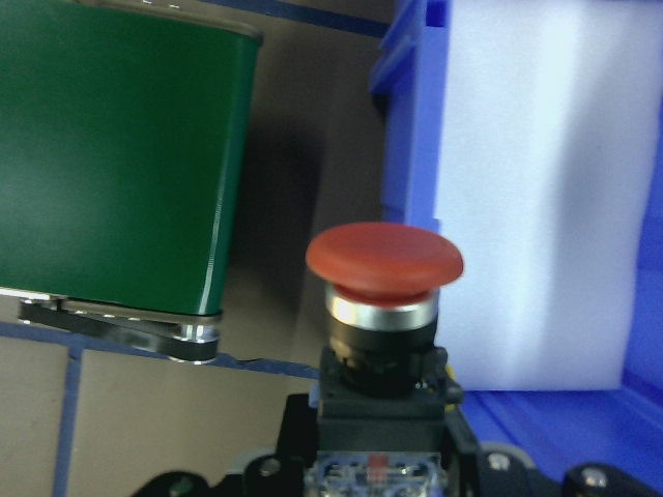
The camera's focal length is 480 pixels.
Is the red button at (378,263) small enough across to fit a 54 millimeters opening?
yep
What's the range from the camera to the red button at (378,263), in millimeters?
I'd estimate 121 millimeters.
